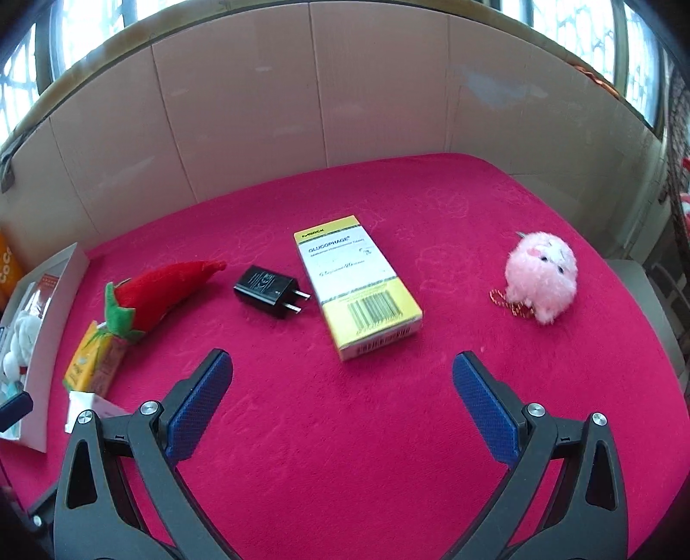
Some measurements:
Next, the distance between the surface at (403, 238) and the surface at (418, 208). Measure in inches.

2.2 in

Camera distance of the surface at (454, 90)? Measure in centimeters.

29.7 cm

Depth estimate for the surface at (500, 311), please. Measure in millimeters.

175 mm

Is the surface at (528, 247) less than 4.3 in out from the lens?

no

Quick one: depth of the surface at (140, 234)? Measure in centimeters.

30.2 cm

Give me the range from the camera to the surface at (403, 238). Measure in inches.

9.3 in

